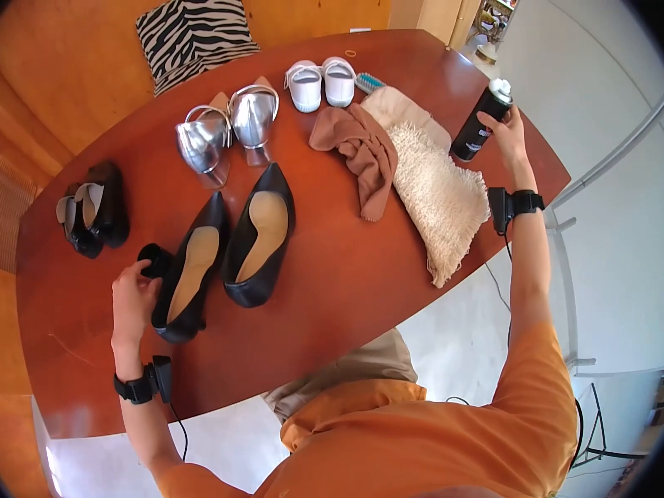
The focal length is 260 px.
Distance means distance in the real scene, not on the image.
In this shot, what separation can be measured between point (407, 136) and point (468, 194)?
15.2 centimetres

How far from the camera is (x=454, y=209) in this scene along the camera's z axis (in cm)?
39.5

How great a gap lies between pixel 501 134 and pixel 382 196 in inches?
8.84

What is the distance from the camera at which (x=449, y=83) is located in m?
1.29

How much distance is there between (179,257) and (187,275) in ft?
0.11

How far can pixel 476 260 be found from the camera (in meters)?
0.39

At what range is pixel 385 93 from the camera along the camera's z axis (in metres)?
0.44

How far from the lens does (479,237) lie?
15.27 inches

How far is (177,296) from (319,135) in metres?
0.34

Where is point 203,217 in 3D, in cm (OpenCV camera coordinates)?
(-20.1, -5.0, 36.3)

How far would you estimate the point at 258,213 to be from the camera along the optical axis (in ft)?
1.25

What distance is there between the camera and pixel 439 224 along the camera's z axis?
14.97 inches

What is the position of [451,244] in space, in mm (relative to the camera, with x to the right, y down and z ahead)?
(180, -6, 357)

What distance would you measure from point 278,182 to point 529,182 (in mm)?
391

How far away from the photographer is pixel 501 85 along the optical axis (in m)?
0.27

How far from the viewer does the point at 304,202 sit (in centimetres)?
40.3

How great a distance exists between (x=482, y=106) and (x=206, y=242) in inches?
19.50

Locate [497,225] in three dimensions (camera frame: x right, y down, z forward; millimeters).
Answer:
(267, -37, 349)
